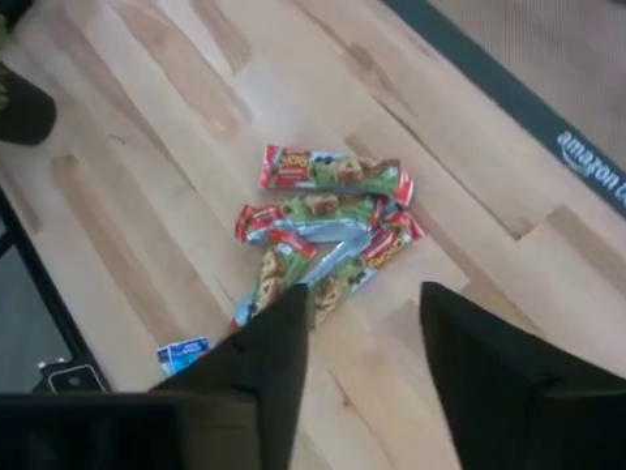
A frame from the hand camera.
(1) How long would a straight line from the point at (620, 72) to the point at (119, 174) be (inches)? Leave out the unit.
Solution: 17.7
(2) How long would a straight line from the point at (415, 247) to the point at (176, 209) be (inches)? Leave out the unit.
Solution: 8.9
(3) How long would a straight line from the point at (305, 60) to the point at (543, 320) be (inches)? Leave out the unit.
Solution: 11.4
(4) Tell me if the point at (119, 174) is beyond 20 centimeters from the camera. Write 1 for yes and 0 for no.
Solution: 1
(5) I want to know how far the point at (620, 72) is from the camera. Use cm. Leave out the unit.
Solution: 29.5
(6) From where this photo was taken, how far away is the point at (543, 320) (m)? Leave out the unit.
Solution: 0.293
